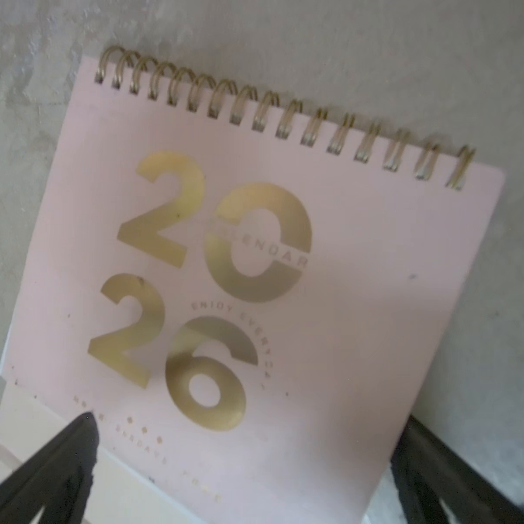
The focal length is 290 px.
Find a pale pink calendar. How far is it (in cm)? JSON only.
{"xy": [256, 244], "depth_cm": 10.1}
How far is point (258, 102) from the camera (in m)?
0.105
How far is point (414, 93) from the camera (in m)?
0.097
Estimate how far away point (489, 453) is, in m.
0.090
